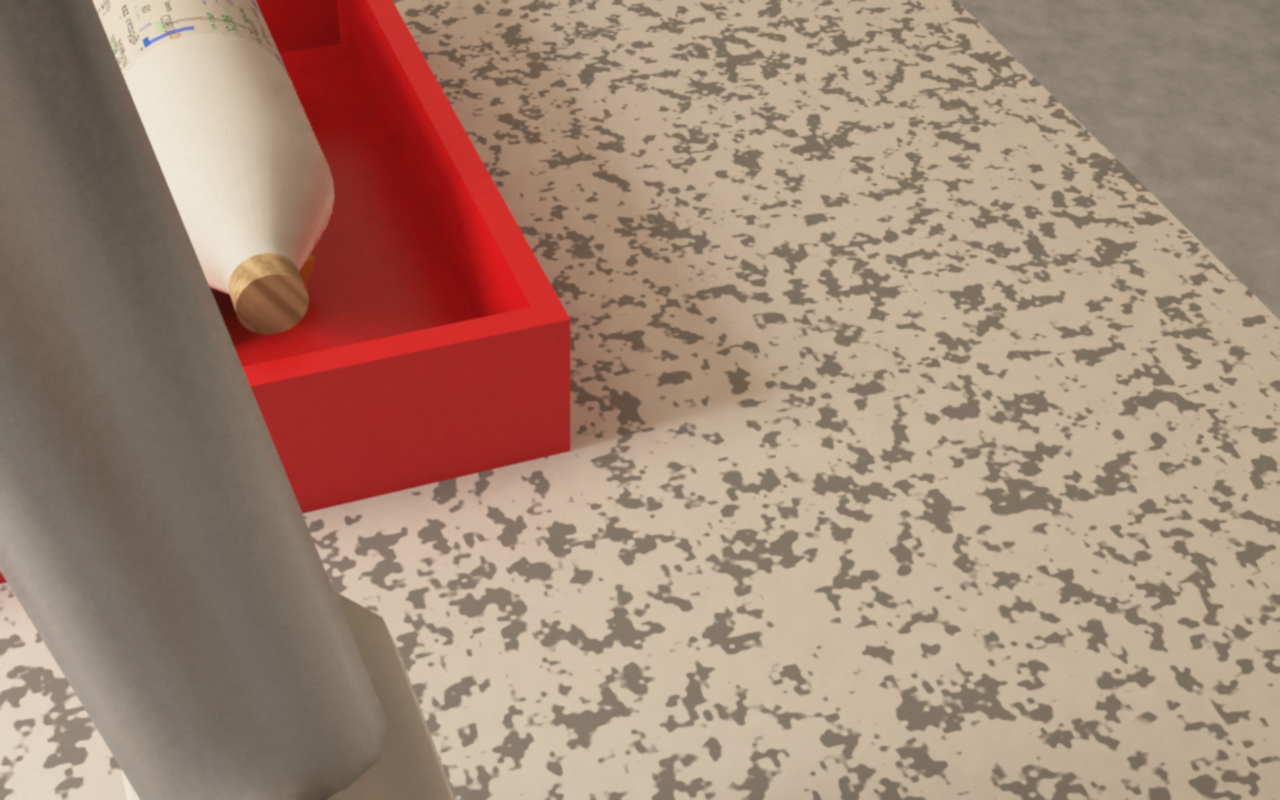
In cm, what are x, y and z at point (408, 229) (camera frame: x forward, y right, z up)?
(90.2, -12.0, 8.8)

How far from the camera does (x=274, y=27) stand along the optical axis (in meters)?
1.025

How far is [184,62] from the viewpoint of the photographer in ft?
2.561

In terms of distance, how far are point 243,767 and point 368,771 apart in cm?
4.5

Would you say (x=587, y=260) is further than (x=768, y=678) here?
Yes

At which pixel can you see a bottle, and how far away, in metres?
[228, 145], 0.739 metres

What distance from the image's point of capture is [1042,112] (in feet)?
3.322

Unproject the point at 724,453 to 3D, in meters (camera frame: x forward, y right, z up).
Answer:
(0.781, 0.038, -0.024)

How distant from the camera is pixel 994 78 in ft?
3.415

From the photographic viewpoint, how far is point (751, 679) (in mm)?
682

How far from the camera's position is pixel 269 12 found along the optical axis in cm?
101.8

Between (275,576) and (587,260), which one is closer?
(275,576)

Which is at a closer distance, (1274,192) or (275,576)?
(275,576)

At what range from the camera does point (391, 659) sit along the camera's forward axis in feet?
1.688

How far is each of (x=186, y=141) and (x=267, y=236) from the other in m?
0.057

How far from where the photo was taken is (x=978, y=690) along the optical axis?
68.0 centimetres

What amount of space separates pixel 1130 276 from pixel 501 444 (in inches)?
13.70

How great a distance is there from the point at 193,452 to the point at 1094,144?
731 mm
